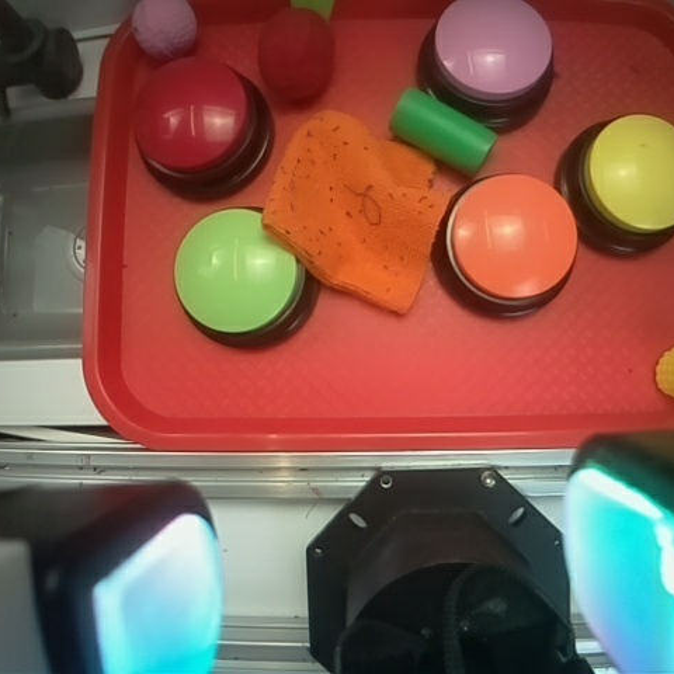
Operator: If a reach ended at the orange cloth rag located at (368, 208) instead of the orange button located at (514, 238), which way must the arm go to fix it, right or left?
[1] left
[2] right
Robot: 2
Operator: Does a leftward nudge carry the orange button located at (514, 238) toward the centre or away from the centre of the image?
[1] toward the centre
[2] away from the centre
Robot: 1
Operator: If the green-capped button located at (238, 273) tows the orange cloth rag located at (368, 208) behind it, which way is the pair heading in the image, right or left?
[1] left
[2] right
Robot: 1
